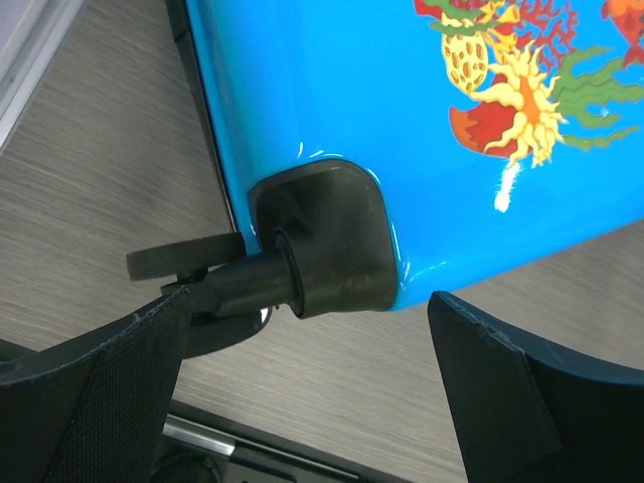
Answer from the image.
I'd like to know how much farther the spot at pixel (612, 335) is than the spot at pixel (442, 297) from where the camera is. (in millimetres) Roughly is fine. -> 350
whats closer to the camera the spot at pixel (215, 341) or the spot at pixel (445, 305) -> spot at pixel (445, 305)
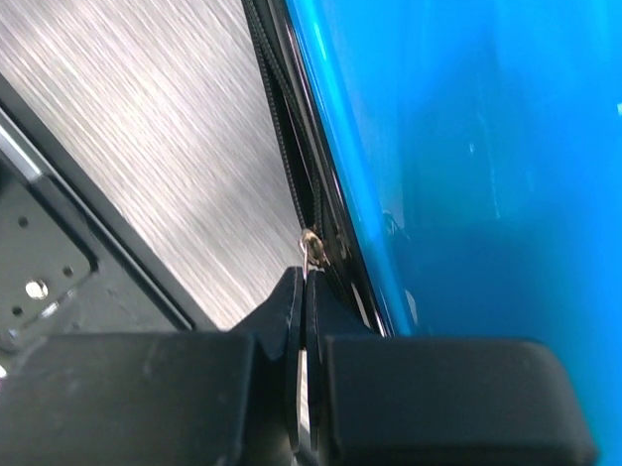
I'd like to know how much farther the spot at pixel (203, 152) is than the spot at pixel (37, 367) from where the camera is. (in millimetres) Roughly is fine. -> 224
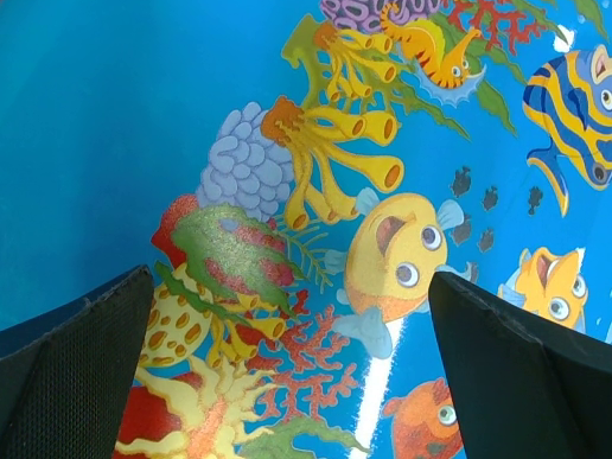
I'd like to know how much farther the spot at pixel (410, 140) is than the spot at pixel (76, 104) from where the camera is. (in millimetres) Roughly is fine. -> 41
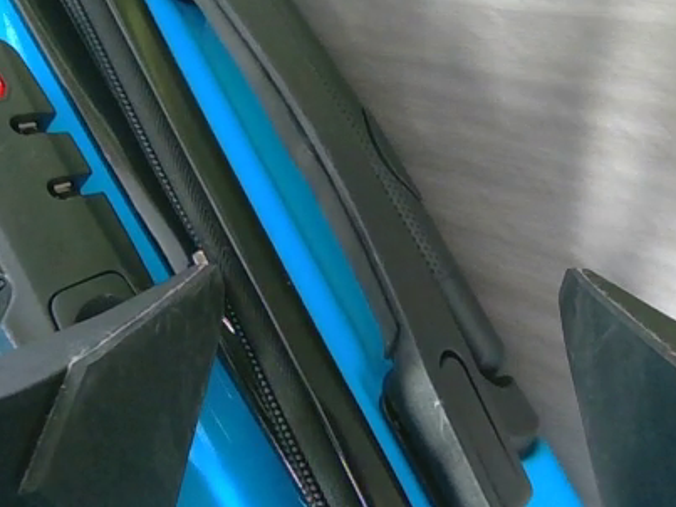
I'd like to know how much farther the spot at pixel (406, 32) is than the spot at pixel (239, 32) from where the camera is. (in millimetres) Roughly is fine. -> 62
